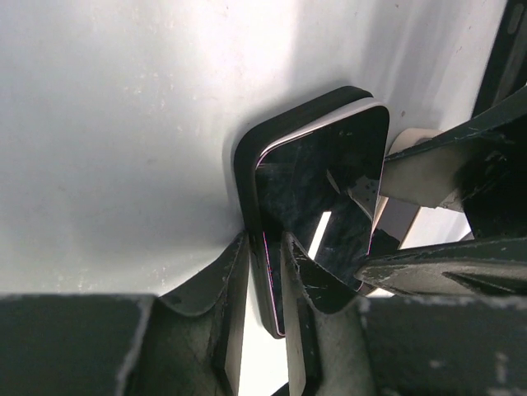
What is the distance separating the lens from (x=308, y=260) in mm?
106

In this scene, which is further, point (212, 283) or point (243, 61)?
point (243, 61)

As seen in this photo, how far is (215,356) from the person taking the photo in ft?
0.202

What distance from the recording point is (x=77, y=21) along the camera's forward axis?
75 mm

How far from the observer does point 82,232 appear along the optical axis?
10.0cm

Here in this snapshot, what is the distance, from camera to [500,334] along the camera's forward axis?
0.104 ft

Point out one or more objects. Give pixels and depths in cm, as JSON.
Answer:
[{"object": "phone", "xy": [321, 190], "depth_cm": 14.6}]

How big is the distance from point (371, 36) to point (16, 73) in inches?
5.31

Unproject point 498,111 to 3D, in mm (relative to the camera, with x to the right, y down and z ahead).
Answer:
(117, -45, 161)

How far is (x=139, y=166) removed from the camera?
102mm

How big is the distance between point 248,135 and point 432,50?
0.137 m

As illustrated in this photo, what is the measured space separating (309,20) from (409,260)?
10.3 cm

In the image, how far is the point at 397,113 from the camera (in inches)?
7.63

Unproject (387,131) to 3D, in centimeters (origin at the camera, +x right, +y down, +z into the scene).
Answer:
(5.5, -3.1, 14.5)

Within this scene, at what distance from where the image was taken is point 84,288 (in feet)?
0.359

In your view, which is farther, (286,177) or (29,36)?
(286,177)

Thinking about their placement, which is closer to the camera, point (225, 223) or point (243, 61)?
point (243, 61)

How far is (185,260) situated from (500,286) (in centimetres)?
12.9
